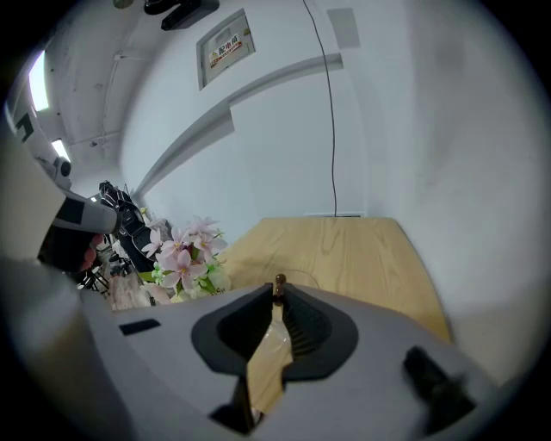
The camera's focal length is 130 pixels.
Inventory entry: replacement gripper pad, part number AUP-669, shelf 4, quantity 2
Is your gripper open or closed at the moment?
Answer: Closed or nearly closed
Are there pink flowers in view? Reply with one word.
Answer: Yes
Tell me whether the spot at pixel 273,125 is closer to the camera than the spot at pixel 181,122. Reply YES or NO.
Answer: YES
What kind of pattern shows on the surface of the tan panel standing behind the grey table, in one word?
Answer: Woodgrain
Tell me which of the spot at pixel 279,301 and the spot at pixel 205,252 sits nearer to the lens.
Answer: The spot at pixel 279,301
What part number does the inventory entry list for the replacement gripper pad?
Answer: AUP-669
